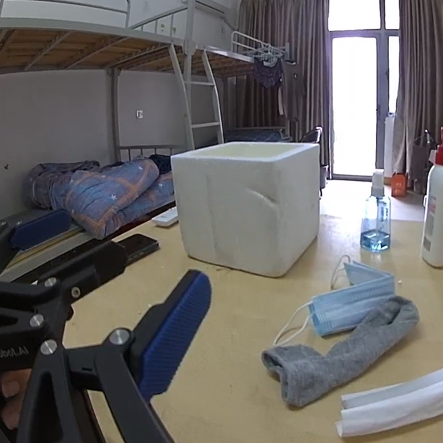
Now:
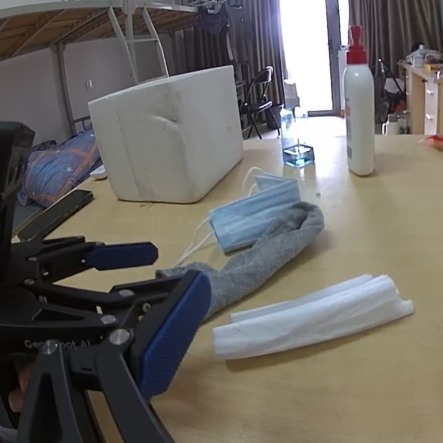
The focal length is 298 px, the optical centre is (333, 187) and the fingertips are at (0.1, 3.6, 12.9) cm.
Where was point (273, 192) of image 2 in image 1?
[372, 285]
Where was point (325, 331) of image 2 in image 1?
[432, 412]
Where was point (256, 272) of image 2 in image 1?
[363, 359]
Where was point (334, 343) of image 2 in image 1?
[433, 420]
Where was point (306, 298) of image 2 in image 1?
[411, 384]
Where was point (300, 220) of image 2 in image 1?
[395, 312]
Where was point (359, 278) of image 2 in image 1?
out of view
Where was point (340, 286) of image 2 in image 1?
[438, 375]
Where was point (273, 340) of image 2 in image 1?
[393, 420]
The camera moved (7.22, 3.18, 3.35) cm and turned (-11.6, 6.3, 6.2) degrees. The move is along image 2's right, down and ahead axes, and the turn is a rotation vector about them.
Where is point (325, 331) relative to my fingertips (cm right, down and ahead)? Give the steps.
In image 1: (432, 412)
Lens distortion: too large to triangulate
Depth by eye ≈ 16.7 cm
Right of the camera ≈ -0.4 cm
Down from the camera ≈ 8.8 cm
Offset = (right, down, depth) - fingertips = (-0.4, 8.8, 16.7) - (0.1, 3.6, 12.9) = (-0.5, 5.2, 3.8) cm
Is that point where the fingertips would close? no
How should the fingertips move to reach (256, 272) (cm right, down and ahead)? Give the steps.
In image 1: (363, 359)
Lens distortion: too large to triangulate
Depth by eye ≈ 21.9 cm
Right of the camera ≈ -5.9 cm
Down from the camera ≈ 6.5 cm
Offset = (right, down, depth) - fingertips = (-5.9, 6.5, 21.9) - (0.1, 3.6, 12.9) = (-6.0, 2.9, 9.0) cm
Is that point where the fingertips would close? no
